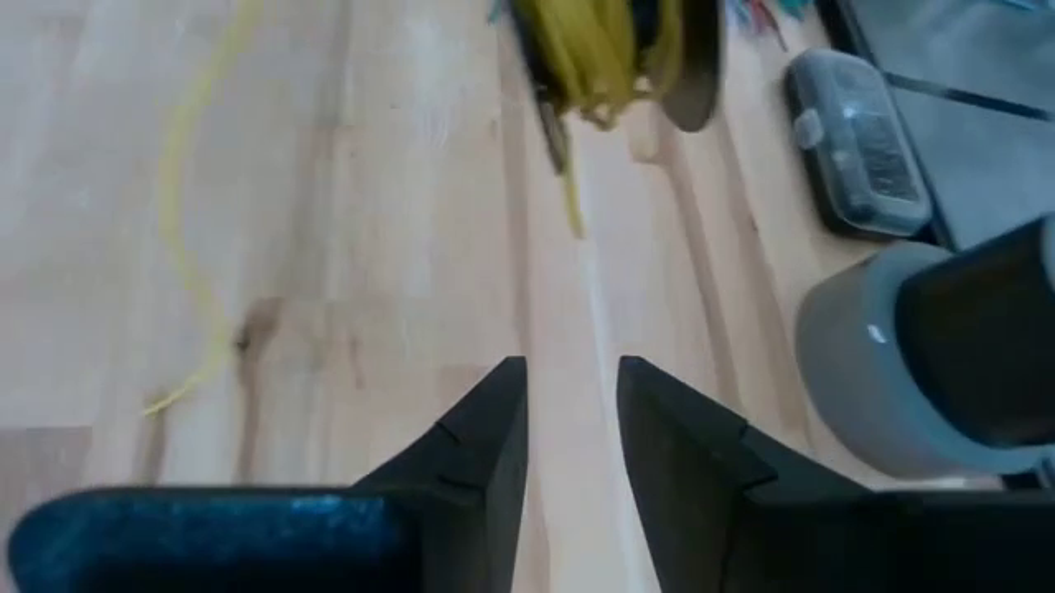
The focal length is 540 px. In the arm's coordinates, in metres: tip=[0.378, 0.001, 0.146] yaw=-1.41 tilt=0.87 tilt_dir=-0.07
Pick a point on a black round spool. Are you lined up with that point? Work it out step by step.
Black round spool: pixel (976, 303)
Where the gripper would land if it went straight down: (460, 481)
Gap right in the picture: about 0.227 m
Gap up in the picture: about 0.078 m
Picture right, in the arm's axes = (cos(yaw), sin(yaw)) = (cos(-1.41), sin(-1.41)) = (0.160, -0.987)
Picture up, in the arm's axes = (-sin(yaw), cos(yaw)) = (0.987, 0.160)
Move = gap right * picture right + gap up * picture up = 0.227 * (0.160, -0.987) + 0.078 * (0.987, 0.160) = (0.113, -0.212) m
Goal = tip + move = (0.378, 0.001) + (0.113, -0.212) = (0.491, -0.211) m
Length of the move = sqrt(0.113^2 + (-0.212)^2) = 0.240 m
Lined up (within 0.02 m)? 0.240 >= 0.02, so no
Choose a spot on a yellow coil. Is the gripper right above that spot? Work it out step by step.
Yellow coil: pixel (584, 27)
Where the gripper would land if it went straight down: (460, 481)
Gap right in the picture: about -0.014 m (as if seen from straight overhead; perspective puts the point's pixel right of the landing spot)
Gap up in the picture: about 0.043 m
Picture right, in the arm's axes = (cos(yaw), sin(yaw)) = (cos(-1.41), sin(-1.41)) = (0.160, -0.987)
Picture up, in the arm's axes = (-sin(yaw), cos(yaw)) = (0.987, 0.160)
Move = gap right * picture right + gap up * picture up = -0.014 * (0.160, -0.987) + 0.043 * (0.987, 0.160) = (0.040, 0.021) m
Goal = tip + move = (0.378, 0.001) + (0.040, 0.021) = (0.418, 0.022) m
Length of the move = sqrt(0.040^2 + 0.021^2) = 0.045 m
Lined up (within 0.02 m)? 0.045 >= 0.02, so no
